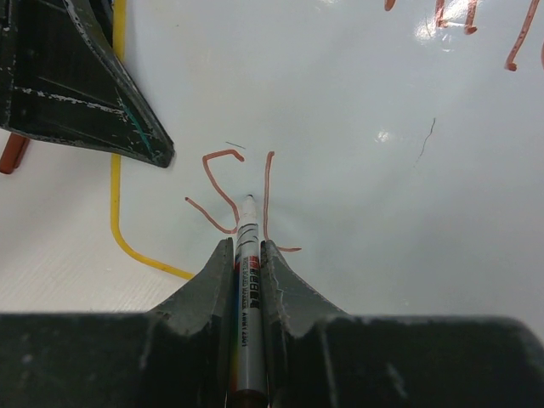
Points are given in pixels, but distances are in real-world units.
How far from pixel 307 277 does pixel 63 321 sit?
218mm

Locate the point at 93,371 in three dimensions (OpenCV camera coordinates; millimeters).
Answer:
(-15, 14, 30)

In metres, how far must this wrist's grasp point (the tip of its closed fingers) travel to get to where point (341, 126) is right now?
0.085

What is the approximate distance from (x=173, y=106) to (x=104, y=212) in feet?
0.438

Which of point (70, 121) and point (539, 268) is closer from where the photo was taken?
point (70, 121)

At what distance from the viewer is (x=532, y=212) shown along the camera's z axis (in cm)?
19.4

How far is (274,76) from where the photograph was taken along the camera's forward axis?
18.5 centimetres

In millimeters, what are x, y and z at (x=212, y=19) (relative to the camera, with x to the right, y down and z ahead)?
(-29, -90, 177)

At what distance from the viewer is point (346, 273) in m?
0.235

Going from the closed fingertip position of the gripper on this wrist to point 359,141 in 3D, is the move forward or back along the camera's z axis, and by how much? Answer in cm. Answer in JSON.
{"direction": "forward", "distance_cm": 4.5}

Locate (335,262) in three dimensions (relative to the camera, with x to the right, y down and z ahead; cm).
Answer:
(3.9, 3.7, 23.3)

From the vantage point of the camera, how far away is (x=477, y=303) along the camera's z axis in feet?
0.736

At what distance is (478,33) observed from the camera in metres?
0.162

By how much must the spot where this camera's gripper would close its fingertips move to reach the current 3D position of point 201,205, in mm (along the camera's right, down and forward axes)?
(-36, -16, 86)

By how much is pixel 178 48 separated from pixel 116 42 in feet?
0.115

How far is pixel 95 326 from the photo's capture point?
0.107 ft

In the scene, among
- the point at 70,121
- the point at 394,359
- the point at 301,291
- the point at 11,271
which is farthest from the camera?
the point at 11,271

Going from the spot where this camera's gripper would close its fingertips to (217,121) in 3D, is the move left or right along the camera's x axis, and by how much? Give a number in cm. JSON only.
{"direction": "left", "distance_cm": 2.1}

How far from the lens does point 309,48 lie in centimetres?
17.6

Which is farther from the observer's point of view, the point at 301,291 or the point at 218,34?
the point at 218,34

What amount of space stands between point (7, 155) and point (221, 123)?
219mm

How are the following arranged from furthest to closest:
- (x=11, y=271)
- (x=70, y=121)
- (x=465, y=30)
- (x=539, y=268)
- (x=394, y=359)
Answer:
(x=11, y=271)
(x=539, y=268)
(x=70, y=121)
(x=465, y=30)
(x=394, y=359)

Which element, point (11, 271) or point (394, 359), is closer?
point (394, 359)

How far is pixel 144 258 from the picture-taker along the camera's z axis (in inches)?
10.62

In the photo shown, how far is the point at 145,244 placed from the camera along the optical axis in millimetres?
262

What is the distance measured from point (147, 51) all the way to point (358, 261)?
0.170 metres

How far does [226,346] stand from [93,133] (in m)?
0.149
